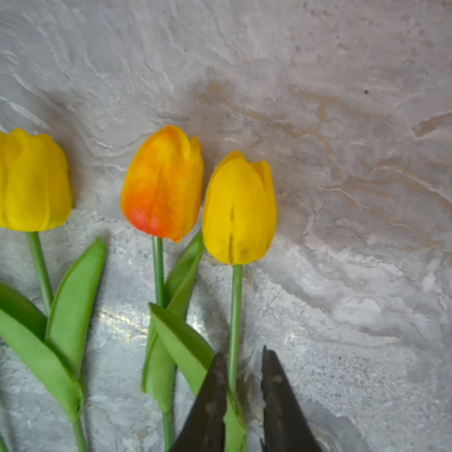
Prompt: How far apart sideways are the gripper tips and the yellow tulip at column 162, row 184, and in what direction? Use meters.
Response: Something like 0.035 meters left.

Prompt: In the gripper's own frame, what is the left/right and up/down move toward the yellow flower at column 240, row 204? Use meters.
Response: Move the gripper 0.004 meters left and 0.049 meters up.

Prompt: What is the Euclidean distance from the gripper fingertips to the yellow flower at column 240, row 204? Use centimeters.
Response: About 5.8 centimeters from the yellow flower at column 240, row 204.

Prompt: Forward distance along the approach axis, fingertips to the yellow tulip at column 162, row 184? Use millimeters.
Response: Around 34 millimeters to go.

